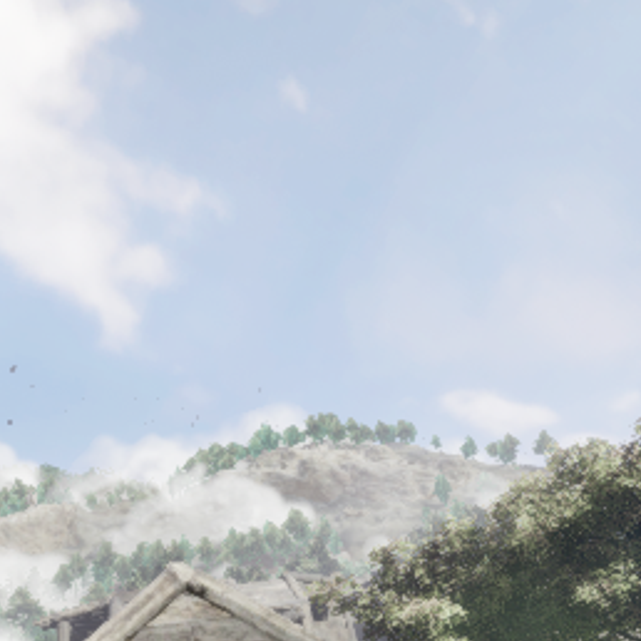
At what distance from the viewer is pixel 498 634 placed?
70.1 ft

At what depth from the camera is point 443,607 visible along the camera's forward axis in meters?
20.0

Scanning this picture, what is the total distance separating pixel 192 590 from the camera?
1020cm

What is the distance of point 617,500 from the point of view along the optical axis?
66.7 feet

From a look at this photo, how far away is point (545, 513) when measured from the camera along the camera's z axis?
21.9m

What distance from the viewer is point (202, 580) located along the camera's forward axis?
1027cm
